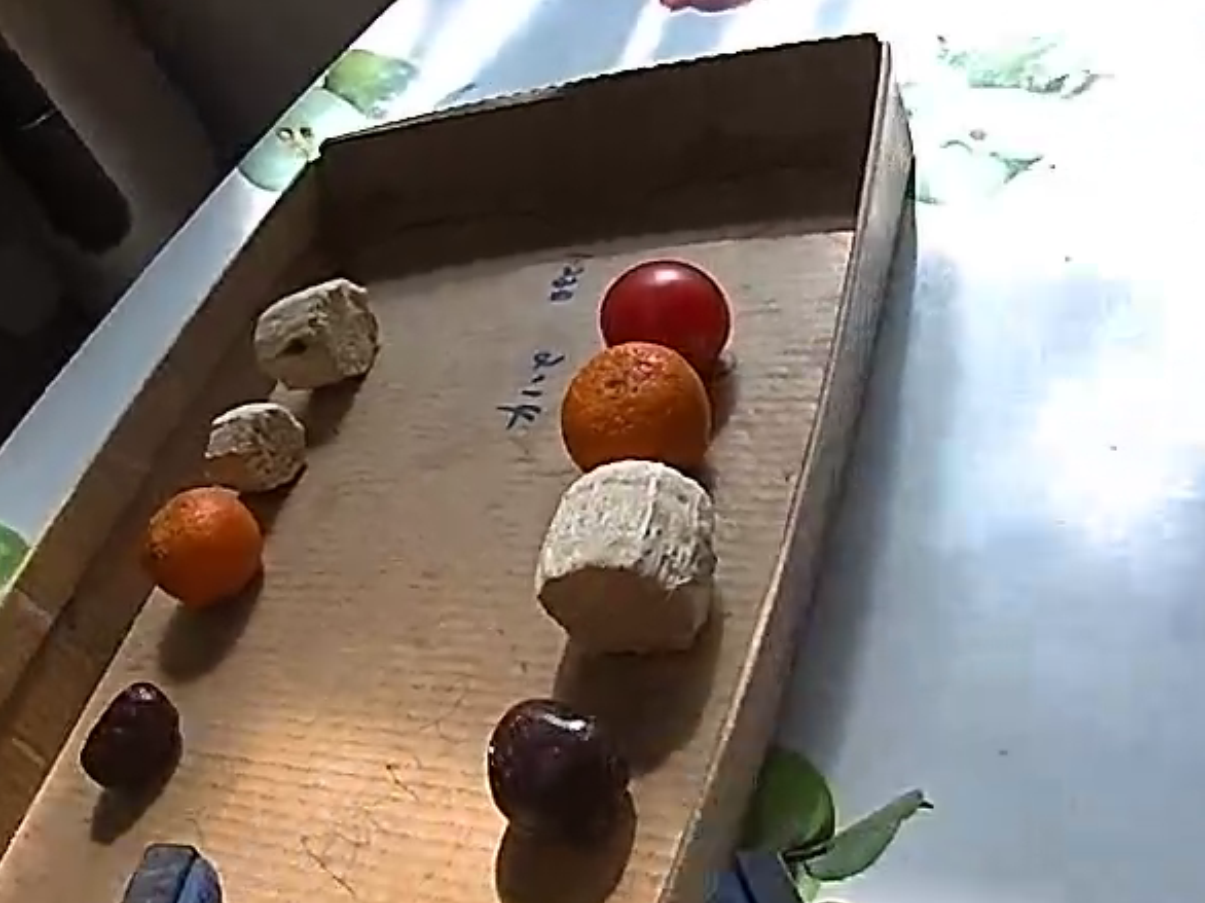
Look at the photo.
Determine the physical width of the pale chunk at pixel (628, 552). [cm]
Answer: 3.5 centimeters
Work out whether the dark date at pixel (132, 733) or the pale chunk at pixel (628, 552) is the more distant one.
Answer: The dark date
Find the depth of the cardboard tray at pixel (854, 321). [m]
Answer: 0.251 meters
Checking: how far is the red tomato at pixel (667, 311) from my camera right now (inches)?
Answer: 11.3 inches
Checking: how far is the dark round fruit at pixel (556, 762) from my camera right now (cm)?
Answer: 22.2 centimeters
